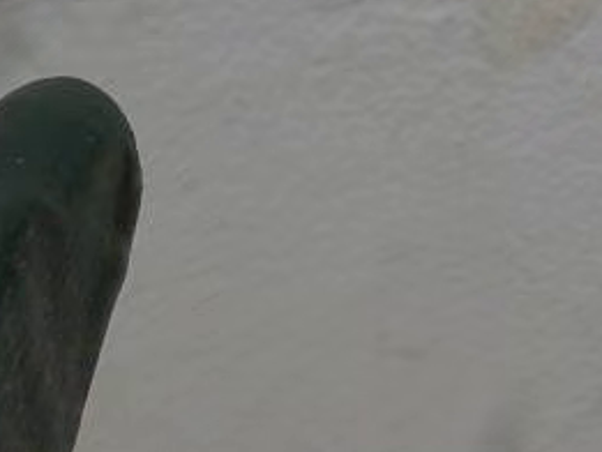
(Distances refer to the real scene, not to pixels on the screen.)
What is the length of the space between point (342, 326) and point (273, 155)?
0.212ft

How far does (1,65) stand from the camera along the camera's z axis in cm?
22.2

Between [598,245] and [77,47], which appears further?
[598,245]

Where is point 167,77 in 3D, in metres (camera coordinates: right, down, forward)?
(-0.033, -0.037, 0.234)

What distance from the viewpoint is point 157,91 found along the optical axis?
0.235 m

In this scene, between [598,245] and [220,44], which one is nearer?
[220,44]

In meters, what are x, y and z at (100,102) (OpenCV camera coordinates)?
(-0.021, -0.013, 0.099)

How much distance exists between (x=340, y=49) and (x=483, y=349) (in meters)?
0.120

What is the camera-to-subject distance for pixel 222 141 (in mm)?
247

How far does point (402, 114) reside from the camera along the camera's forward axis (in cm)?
25.4

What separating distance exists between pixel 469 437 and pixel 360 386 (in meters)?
0.050

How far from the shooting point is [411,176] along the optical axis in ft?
0.872

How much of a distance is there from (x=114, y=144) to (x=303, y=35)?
0.146 metres

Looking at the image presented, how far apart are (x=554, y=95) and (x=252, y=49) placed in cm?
8.9

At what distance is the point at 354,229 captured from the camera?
27.2 centimetres

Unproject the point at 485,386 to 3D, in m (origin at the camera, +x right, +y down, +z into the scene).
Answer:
(0.061, 0.052, 0.318)

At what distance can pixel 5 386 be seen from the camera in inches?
2.80

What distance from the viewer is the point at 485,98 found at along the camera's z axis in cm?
25.7

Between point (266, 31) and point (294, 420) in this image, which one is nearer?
point (266, 31)

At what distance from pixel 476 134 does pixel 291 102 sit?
0.055 m

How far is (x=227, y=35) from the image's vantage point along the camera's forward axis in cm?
23.1
